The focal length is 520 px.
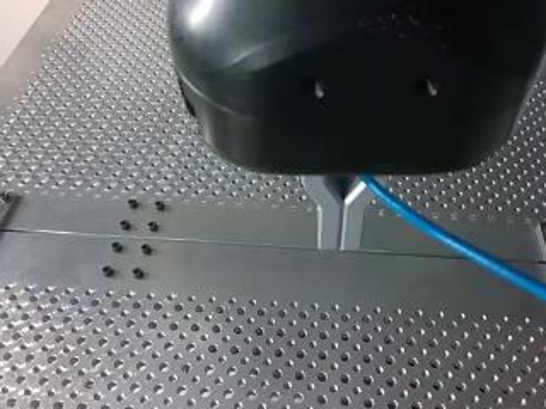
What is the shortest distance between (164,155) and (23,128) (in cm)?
19.2

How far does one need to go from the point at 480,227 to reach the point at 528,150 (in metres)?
0.151

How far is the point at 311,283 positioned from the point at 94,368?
8.36 inches

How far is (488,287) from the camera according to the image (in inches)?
19.96

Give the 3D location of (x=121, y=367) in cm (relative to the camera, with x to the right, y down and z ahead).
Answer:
(-13.3, 14.4, 46.3)

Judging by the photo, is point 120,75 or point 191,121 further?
point 120,75

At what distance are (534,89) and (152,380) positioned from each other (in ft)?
2.040

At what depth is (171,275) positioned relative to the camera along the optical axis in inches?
20.73

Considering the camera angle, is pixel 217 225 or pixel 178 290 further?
pixel 217 225

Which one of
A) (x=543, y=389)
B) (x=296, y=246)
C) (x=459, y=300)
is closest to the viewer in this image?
(x=543, y=389)

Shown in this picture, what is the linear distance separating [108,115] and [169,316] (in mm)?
323

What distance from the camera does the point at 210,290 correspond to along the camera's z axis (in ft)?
1.683

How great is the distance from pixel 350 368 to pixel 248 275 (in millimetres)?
139

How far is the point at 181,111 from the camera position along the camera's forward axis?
0.699m

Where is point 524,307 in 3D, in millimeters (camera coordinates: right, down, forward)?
(244, 100, 490)

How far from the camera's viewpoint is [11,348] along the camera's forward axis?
0.478 meters

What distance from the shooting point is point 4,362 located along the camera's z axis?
47.0 cm

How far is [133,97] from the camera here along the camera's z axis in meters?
0.719

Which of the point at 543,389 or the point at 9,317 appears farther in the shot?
the point at 9,317

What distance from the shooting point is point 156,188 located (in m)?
0.607

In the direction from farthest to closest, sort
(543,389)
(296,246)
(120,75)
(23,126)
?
(120,75) → (23,126) → (296,246) → (543,389)

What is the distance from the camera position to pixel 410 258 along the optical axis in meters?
0.533

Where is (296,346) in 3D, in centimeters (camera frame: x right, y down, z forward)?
(2.1, 13.0, 47.0)
